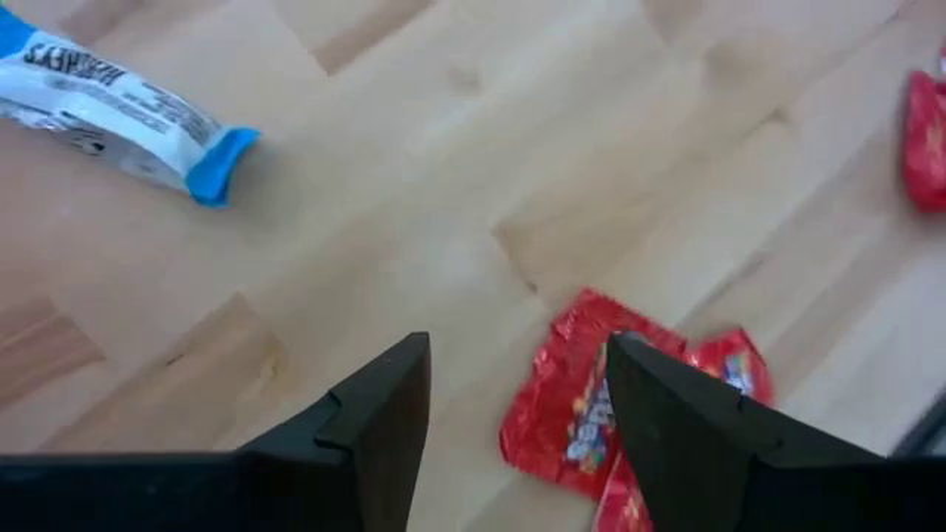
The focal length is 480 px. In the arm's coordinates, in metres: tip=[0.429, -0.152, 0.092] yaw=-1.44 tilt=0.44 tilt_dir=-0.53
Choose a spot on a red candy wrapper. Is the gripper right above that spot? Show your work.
Red candy wrapper: pixel (559, 445)
Spot straight below the gripper: (440, 315)
Error right in the picture ≈ 0.050 m
Error up in the picture ≈ -0.057 m
Picture right, in the arm's axes = (cos(yaw), sin(yaw)) = (cos(-1.44), sin(-1.44)) = (0.130, -0.991)
Picture up, in the arm's axes = (-sin(yaw), cos(yaw)) = (0.991, 0.130)
Move = error right · picture right + error up · picture up = 0.050 · (0.130, -0.991) + (-0.057) · (0.991, 0.130) = (-0.050, -0.057) m
Goal = tip + move = (0.429, -0.152) + (-0.050, -0.057) = (0.379, -0.209) m
Distance to move = √((-0.050)² + (-0.057)²) = 0.076 m
Lined up (within 0.02 m)? 0.076 ≥ 0.02, so no
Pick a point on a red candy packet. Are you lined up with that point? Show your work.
Red candy packet: pixel (921, 147)
Spot straight below the gripper: (440, 315)
Error right in the picture ≈ 0.250 m
Error up in the picture ≈ 0.081 m
Picture right, in the arm's axes = (cos(yaw), sin(yaw)) = (cos(-1.44), sin(-1.44)) = (0.130, -0.991)
Picture up, in the arm's axes = (-sin(yaw), cos(yaw)) = (0.991, 0.130)
Move = error right · picture right + error up · picture up = 0.250 · (0.130, -0.991) + 0.081 · (0.991, 0.130) = (0.113, -0.237) m
Goal = tip + move = (0.429, -0.152) + (0.113, -0.237) = (0.542, -0.389) m
Distance to move = √(0.113² + (-0.237)²) = 0.263 m
Lined up (within 0.02 m)? 0.263 ≥ 0.02, so no
